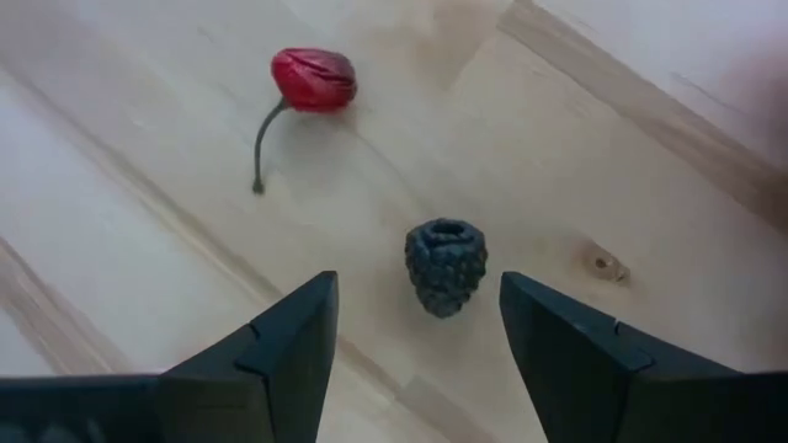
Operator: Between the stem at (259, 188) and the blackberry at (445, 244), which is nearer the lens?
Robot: the blackberry
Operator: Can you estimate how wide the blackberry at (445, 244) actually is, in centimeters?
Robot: approximately 2.1 cm
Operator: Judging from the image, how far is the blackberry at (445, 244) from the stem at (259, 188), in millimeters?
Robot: approximately 66 mm
